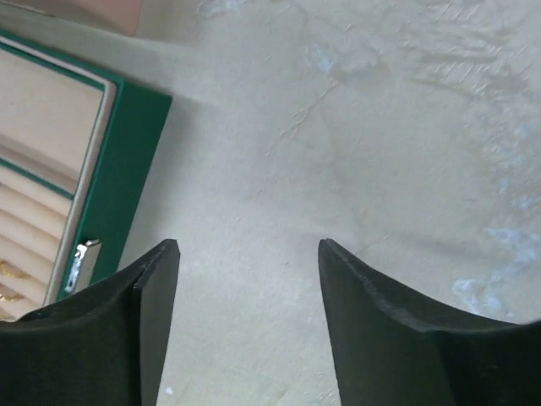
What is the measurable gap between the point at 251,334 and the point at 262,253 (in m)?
0.059

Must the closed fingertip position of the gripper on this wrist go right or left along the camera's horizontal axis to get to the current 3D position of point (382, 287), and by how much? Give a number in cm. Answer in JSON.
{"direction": "right", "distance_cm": 3.8}

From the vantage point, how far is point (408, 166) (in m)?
0.225

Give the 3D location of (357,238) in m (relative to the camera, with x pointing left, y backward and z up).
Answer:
(-0.054, -0.235, -0.023)

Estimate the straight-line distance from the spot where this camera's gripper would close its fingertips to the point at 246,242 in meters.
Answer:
0.100

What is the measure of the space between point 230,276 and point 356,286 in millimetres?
166

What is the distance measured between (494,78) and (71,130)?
0.250m

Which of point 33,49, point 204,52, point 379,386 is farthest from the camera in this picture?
point 204,52

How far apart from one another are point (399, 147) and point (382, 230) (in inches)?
2.02

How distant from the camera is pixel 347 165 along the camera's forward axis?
0.759 feet

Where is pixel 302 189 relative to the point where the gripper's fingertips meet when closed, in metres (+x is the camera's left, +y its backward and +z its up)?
(-0.029, -0.089, 0.027)

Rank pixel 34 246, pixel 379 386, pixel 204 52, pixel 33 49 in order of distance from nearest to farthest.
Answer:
pixel 379 386 < pixel 33 49 < pixel 34 246 < pixel 204 52

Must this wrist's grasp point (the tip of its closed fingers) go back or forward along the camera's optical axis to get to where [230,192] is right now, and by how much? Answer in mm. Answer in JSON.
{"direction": "forward", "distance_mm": 98}

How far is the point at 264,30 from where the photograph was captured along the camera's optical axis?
233mm

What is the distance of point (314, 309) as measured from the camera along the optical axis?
244 millimetres

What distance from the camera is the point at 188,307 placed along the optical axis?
0.262 meters

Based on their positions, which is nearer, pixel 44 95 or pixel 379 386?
pixel 379 386

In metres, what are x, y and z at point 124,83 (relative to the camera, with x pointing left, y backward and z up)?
(0.078, -0.193, 0.064)

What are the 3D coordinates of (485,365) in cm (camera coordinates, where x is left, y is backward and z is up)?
(-2.9, -5.0, -2.2)

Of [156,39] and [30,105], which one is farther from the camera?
[156,39]

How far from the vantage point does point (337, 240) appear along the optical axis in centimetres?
23.7

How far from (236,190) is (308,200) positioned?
1.90 inches

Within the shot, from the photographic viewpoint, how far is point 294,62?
0.231 m

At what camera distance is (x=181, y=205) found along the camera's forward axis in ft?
0.836

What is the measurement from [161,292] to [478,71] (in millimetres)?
208

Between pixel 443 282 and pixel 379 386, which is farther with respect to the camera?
pixel 443 282

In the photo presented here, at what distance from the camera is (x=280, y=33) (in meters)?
0.231
